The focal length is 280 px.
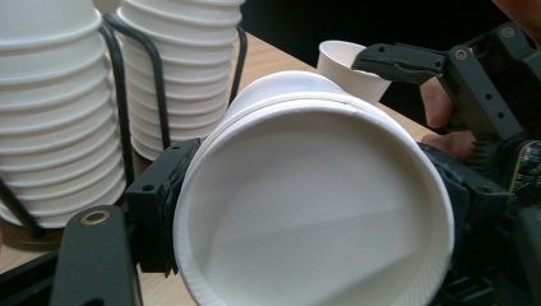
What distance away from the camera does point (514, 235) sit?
0.07 m

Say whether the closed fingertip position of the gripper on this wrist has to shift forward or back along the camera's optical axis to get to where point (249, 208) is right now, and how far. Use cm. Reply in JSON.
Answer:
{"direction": "back", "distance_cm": 3.7}

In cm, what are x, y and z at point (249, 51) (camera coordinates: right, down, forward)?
(-4.1, -19.8, 53.7)

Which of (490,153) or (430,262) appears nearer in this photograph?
(430,262)

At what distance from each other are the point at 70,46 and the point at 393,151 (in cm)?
15.3

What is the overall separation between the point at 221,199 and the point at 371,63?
11.1cm

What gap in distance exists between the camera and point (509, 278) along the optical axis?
0.07 metres

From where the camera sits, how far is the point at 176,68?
0.20 meters

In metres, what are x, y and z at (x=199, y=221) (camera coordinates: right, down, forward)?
(-0.020, 0.019, 0.077)

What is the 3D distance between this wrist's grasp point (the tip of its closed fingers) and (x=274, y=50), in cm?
51.1

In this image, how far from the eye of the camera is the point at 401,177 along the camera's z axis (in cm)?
7.4

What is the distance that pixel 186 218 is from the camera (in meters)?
0.08

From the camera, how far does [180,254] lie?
76mm

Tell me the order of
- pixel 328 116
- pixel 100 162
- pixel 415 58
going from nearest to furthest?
pixel 328 116 → pixel 415 58 → pixel 100 162

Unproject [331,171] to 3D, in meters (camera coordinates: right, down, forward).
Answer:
(0.016, 0.005, 0.074)

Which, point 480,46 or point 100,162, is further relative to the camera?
point 100,162

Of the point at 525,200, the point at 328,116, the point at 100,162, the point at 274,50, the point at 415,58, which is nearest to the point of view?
the point at 328,116

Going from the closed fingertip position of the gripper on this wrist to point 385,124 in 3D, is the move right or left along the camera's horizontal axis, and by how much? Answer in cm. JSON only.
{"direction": "right", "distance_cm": 1.8}

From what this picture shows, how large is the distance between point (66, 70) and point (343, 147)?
0.461ft

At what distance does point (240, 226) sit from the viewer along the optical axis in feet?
0.25

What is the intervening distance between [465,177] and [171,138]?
21.0cm

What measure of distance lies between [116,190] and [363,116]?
0.20 metres

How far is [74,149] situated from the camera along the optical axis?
0.529 feet

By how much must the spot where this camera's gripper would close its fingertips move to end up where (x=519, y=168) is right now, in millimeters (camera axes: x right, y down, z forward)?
(97, -1, 4)

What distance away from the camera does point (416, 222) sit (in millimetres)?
76

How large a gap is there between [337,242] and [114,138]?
0.17 metres

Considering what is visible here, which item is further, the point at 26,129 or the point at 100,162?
the point at 100,162
